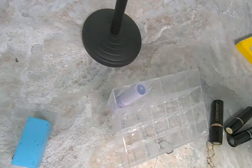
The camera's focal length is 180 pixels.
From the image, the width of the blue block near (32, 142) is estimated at 3 centimeters.
